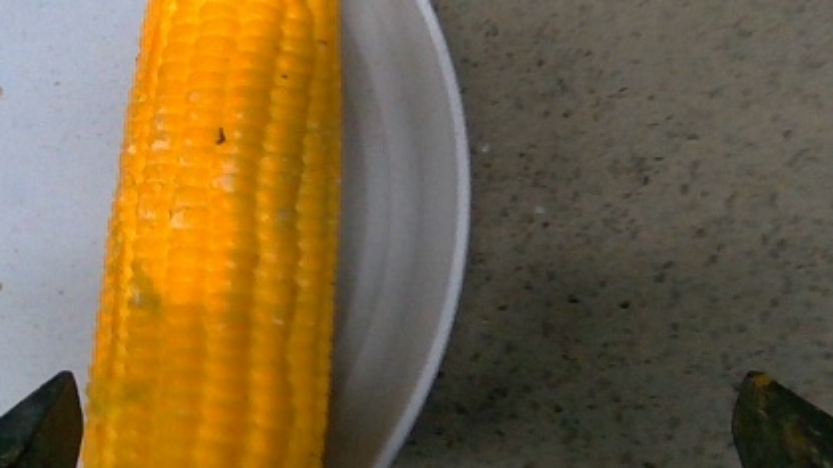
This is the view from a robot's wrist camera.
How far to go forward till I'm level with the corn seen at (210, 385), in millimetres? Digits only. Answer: 34
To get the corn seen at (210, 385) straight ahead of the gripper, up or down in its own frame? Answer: down
